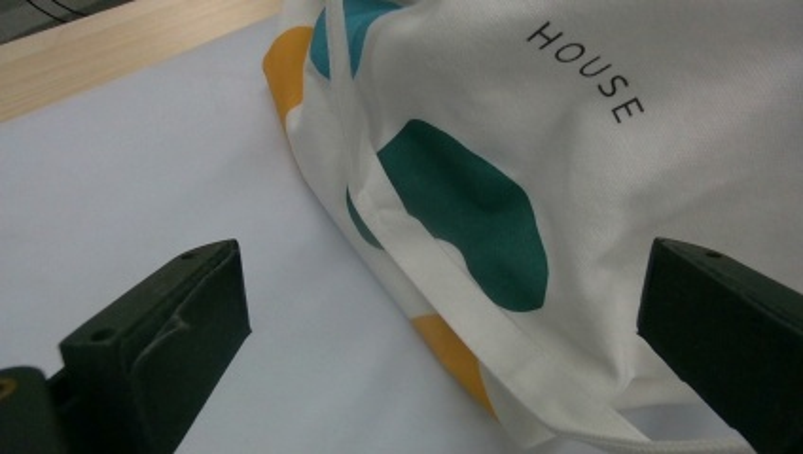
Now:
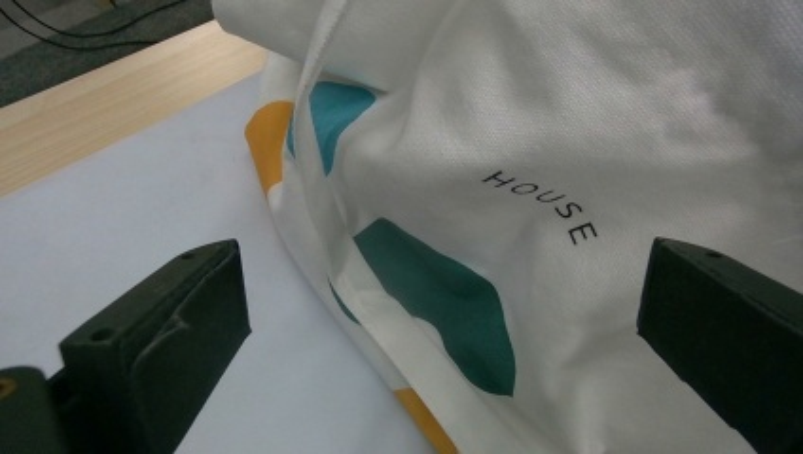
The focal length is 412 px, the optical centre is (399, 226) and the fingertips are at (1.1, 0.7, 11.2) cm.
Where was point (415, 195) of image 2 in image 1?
[451, 72]
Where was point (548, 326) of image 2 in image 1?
[587, 214]
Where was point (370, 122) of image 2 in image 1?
[401, 12]
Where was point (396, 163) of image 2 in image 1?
[433, 32]
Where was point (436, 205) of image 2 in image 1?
[473, 81]
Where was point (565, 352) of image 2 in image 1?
[605, 239]
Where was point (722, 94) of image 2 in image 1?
out of view
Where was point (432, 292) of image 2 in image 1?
[457, 208]
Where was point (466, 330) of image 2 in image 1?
[493, 244]
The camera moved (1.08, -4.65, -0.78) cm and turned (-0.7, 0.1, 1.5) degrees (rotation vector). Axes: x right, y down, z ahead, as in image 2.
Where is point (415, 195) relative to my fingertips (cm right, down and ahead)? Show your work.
In image 1: (451, 72)
Lens distortion: small
Without the rotation = (451, 72) rotated by (0.7, -0.1, -1.5) degrees = (446, 65)
Shift in y = 65 - 195 = -130 px
Pixels from centre = 65 - 226 = -161 px
Depth = (focal length · move down - pixels from centre · move ahead) / shift = (412 · (-4.65) - (-161) · (-0.78)) / (-130) = (-1915.8 - 125.58) / (-130) = -2041.38 / (-130) = 15.7 cm
Right of the camera = (x - centre x) · depth / focal length = (415 - 399) · 15.7 / 412 = 0.6 cm
Down from the camera = (y - centre y) · depth / focal length = (195 - 226) · 15.7 / 412 = -1.2 cm
Offset = (right, down, depth) - fingertips = (0.6, -1.2, 15.7) - (1.1, 0.7, 11.2) = (-0.5, -1.9, 4.5) cm
If I closed now, would that point be between the fingertips? no
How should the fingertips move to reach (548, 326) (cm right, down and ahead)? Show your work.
In image 1: (587, 214)
Lens distortion: small
Without the rotation = (587, 214) rotated by (0.7, -0.1, -1.5) degrees = (586, 204)
Shift in y = 204 - 326 = -122 px
Pixels from centre = 204 - 226 = -22 px
Depth = (focal length · move down - pixels from centre · move ahead) / shift = (412 · (-4.65) - (-22) · (-0.78)) / (-122) = (-1915.8 - 17.16) / (-122) = -1932.96 / (-122) = 15.8 cm
Right of the camera = (x - centre x) · depth / focal length = (548 - 399) · 15.8 / 412 = 5.7 cm
Down from the camera = (y - centre y) · depth / focal length = (326 - 226) · 15.8 / 412 = 3.8 cm
Offset = (right, down, depth) - fingertips = (5.7, 3.8, 15.8) - (1.1, 0.7, 11.2) = (4.6, 3.1, 4.6) cm
If I closed now, would that point be between the fingertips? no
